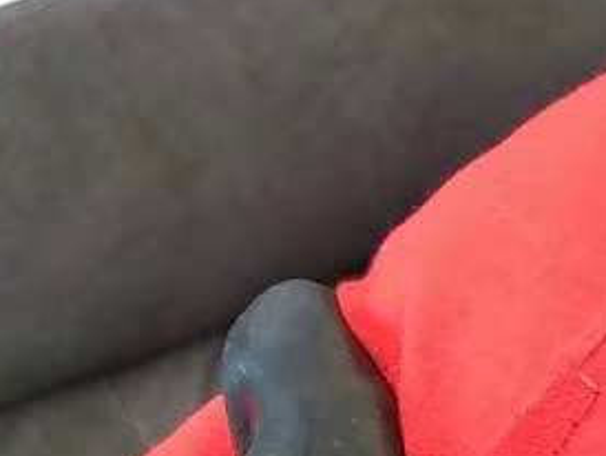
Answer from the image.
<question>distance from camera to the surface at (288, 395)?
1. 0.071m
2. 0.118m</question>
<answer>1.</answer>
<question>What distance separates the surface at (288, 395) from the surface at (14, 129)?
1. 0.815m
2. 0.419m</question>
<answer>2.</answer>
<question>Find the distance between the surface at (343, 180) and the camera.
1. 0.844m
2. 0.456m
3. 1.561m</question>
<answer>2.</answer>
